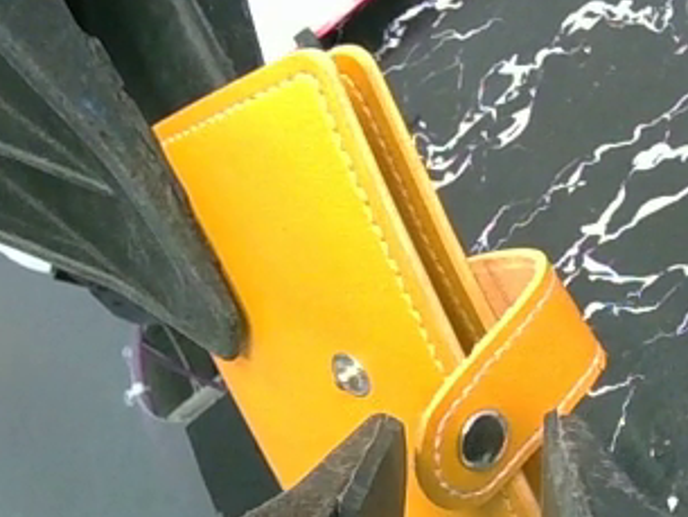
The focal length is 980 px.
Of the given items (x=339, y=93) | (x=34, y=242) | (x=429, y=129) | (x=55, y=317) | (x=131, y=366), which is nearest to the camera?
(x=339, y=93)

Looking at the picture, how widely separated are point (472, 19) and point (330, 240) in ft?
1.557

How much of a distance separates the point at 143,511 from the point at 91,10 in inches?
18.16

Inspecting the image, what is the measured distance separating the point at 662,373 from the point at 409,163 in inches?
12.98

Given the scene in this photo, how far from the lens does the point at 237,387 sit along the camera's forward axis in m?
0.203

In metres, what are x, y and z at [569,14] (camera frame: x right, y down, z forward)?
(0.131, -0.141, 0.562)

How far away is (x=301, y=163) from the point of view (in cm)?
15.7

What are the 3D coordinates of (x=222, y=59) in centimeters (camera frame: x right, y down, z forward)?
(-2.2, -3.7, 19.2)

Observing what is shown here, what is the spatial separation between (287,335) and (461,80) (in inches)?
17.19

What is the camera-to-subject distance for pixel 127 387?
0.665m

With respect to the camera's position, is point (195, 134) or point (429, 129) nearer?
point (195, 134)

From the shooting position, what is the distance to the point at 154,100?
202mm

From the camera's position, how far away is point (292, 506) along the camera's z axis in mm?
104

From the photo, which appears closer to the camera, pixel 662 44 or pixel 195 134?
pixel 195 134

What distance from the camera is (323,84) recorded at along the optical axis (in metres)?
0.149

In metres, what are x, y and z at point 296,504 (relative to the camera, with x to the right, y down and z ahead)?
(-0.005, 0.026, 0.104)

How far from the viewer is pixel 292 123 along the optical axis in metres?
0.155

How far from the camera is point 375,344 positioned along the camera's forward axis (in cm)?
16.3

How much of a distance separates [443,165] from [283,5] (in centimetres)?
15.8

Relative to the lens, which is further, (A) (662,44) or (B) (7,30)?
(A) (662,44)

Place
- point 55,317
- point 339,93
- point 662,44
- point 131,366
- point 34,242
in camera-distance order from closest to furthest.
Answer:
point 339,93 → point 34,242 → point 662,44 → point 131,366 → point 55,317

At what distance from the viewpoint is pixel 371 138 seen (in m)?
0.154
